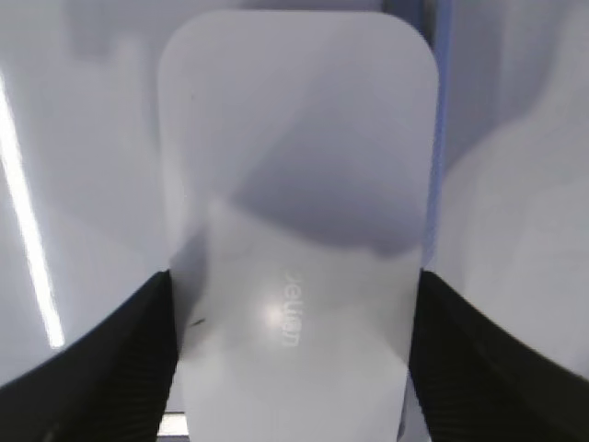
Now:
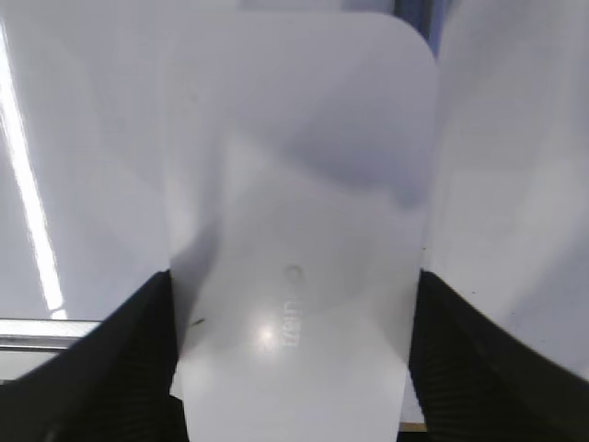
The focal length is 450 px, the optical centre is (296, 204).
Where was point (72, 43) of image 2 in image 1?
out of view
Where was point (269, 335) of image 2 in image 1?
moved
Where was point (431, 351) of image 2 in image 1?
on the gripper
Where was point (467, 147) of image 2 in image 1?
[503, 141]
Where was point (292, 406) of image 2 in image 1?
out of view
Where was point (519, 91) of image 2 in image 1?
[573, 54]
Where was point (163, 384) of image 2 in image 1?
on the gripper
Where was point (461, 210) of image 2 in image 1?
[499, 232]
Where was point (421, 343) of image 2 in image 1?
on the gripper
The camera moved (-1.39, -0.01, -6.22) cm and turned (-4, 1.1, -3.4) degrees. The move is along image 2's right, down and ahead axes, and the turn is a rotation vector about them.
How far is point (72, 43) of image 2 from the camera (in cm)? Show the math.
Match in image 1: out of view, so can't triangulate
Depth by eye ≈ 18.1 cm
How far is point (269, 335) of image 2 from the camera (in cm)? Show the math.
Match in image 1: it moved, so can't triangulate
Depth by eye ≈ 11.7 cm
